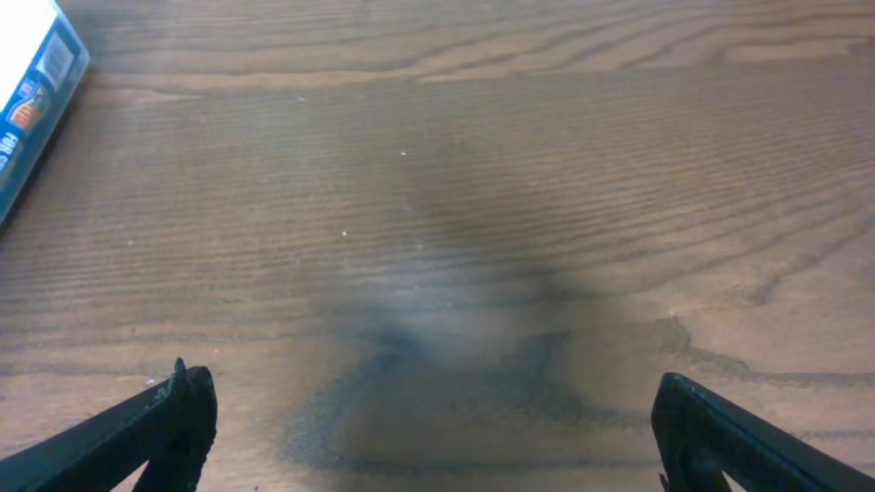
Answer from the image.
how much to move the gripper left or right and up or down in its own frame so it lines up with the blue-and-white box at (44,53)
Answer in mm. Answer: Left by 226 millimetres, up by 66 millimetres
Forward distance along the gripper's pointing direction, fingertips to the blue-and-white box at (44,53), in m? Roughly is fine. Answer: 0.20 metres
